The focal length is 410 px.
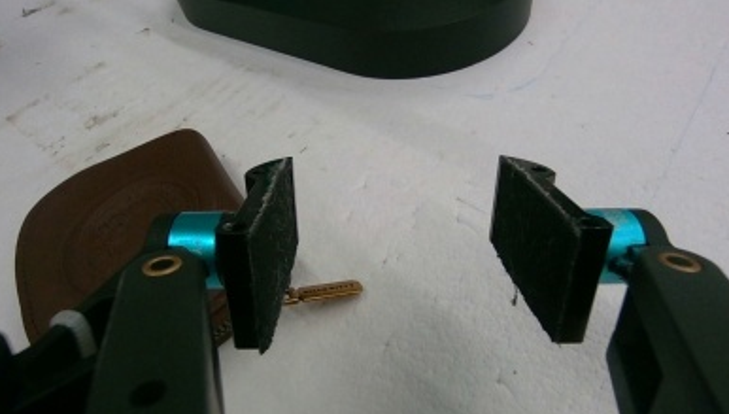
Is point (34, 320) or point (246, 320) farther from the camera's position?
point (34, 320)

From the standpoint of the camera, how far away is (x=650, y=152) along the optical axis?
176 mm

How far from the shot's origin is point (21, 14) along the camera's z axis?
399 millimetres

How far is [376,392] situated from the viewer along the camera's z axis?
131 millimetres

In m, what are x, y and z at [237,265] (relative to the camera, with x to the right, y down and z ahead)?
(-0.023, 0.011, 0.075)

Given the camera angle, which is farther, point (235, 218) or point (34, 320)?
point (34, 320)

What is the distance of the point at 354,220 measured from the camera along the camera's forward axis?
0.177 meters

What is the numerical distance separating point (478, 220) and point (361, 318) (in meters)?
0.062

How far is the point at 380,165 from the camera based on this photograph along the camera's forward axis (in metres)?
0.195

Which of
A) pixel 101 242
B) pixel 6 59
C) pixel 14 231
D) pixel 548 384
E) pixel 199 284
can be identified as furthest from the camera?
pixel 6 59

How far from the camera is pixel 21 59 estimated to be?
1.099ft

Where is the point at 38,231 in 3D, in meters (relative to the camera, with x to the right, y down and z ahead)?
(-0.130, 0.010, 0.162)

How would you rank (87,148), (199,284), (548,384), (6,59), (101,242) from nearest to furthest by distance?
(199,284)
(548,384)
(101,242)
(87,148)
(6,59)

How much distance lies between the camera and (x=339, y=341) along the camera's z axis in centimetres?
14.4

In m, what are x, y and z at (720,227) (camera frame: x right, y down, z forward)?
(0.130, 0.008, 0.149)

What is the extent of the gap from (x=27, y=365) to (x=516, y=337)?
127 millimetres

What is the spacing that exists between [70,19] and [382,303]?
41.0cm

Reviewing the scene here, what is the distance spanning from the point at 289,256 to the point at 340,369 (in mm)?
56

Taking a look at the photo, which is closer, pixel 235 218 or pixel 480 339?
pixel 235 218

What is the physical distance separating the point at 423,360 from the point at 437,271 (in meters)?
0.034

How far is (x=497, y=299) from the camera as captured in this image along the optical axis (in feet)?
0.475

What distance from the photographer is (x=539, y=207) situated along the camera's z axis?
84mm

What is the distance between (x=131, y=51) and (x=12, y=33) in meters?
0.160
